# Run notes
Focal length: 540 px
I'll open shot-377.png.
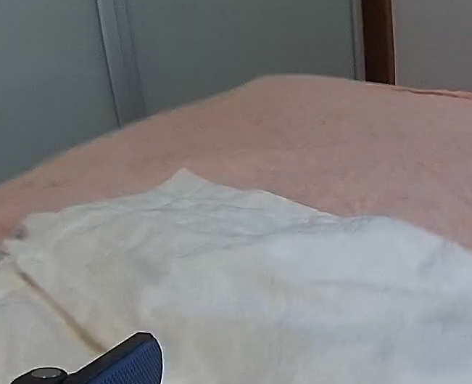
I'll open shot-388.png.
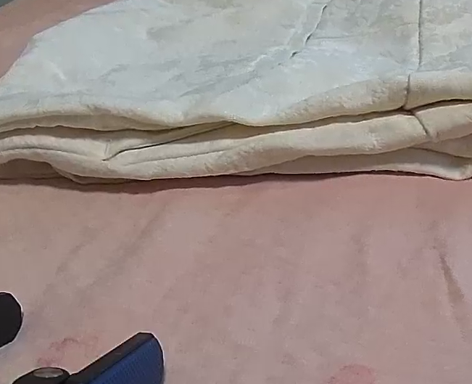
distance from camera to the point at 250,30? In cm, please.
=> 32.8 cm
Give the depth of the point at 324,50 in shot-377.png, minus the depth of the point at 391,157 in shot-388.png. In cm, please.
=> 118.7 cm
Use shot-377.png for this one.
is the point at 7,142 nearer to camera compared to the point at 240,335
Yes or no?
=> No
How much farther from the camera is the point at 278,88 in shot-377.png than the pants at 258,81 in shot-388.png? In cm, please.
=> 47.9 cm
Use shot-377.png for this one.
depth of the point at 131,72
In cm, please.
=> 101.8 cm
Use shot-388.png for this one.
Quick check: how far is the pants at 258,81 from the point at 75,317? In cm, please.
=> 12.7 cm
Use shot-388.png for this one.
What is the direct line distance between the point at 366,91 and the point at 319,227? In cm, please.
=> 6.1 cm
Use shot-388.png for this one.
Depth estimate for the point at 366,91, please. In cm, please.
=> 21.6 cm
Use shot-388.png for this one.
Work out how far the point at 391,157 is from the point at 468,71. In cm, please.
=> 4.9 cm
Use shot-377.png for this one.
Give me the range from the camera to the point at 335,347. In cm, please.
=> 25.1 cm
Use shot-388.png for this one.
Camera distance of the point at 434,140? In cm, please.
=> 20.8 cm
